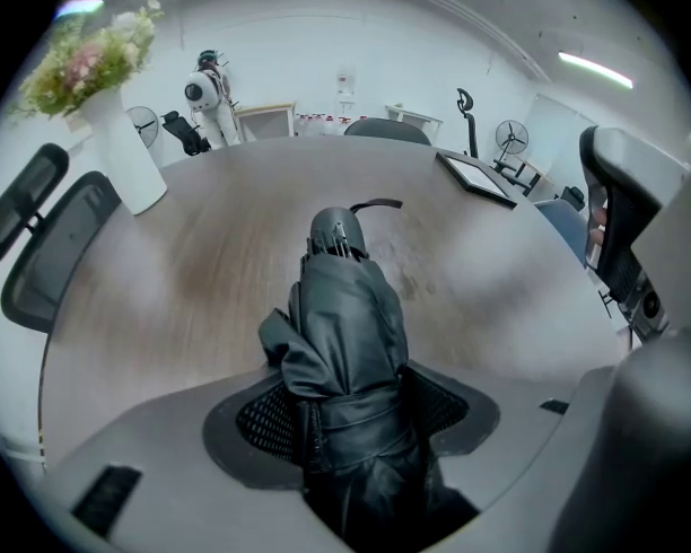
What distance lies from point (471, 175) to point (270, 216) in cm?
43.5

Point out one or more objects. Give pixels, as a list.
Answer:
- umbrella [342, 321]

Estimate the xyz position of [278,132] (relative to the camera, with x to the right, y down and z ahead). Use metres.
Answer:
(-1.026, -2.188, 2.051)

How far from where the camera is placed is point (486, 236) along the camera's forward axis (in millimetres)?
207

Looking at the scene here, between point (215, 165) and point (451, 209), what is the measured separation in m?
0.48

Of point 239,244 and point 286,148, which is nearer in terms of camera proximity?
point 239,244

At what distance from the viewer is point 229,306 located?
117 millimetres

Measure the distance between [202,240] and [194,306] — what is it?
0.08 m

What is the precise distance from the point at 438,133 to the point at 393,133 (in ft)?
9.49

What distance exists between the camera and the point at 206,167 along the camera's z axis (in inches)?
10.95

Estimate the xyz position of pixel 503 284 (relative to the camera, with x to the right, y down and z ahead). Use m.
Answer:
(0.185, 0.009, 0.157)

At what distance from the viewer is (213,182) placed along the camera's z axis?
9.22 inches

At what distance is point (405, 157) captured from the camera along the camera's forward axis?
0.35 metres

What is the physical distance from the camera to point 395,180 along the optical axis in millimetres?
268

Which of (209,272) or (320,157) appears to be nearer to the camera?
(209,272)

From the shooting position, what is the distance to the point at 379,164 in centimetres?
30.2

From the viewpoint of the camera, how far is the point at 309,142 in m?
0.36

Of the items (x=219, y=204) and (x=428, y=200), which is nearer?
(x=219, y=204)
